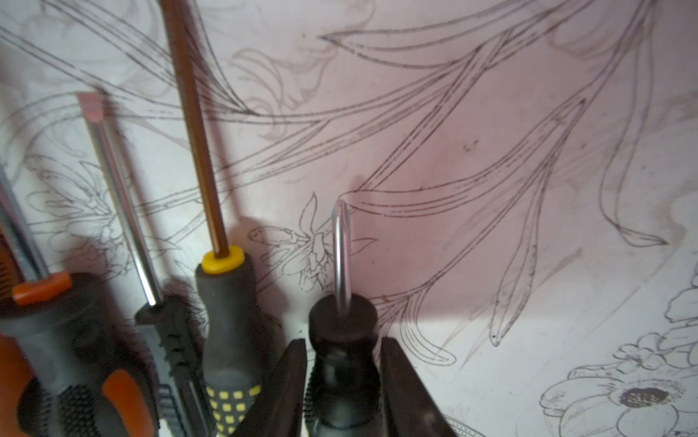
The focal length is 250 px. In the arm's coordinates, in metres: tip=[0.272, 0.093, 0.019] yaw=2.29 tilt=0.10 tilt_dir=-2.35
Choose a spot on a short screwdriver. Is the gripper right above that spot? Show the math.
Short screwdriver: pixel (342, 317)
Spot straight below the gripper: (344, 354)
Error right in the picture ≈ -0.001 m
Error up in the picture ≈ 0.018 m
Picture right, in the arm's axes = (cos(yaw), sin(yaw)) = (cos(2.29), sin(2.29)) = (-0.659, 0.752)
Picture up, in the arm's axes = (-sin(yaw), cos(yaw)) = (-0.752, -0.659)
Move = error right · picture right + error up · picture up = -0.001 · (-0.659, 0.752) + 0.018 · (-0.752, -0.659) = (-0.013, -0.013) m
Target = tip + move = (0.272, 0.093) + (-0.013, -0.013) = (0.259, 0.080) m
Length of the move = √((-0.013)² + (-0.013)²) = 0.018 m
Lined up (within 0.02 m)? 0.018 < 0.02, so yes
